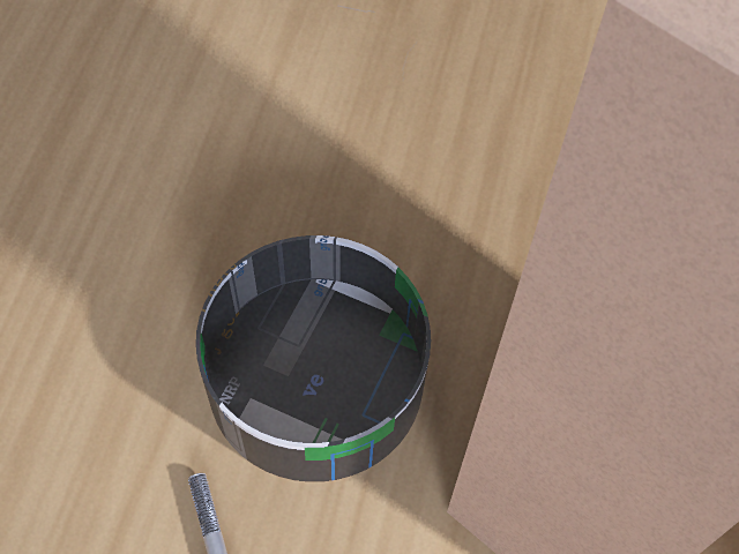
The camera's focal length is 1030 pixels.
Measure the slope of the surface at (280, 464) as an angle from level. 90°
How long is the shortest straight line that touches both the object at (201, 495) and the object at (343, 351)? 1.1cm
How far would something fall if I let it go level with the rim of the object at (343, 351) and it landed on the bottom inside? 2.3cm
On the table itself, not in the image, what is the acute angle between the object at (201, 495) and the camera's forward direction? 21°
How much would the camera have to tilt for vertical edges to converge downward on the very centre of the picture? 29°
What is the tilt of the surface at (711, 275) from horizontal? 90°
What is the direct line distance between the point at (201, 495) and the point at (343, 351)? 5.6cm
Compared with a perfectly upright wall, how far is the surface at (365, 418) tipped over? 90°
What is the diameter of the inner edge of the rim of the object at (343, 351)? 5.9cm
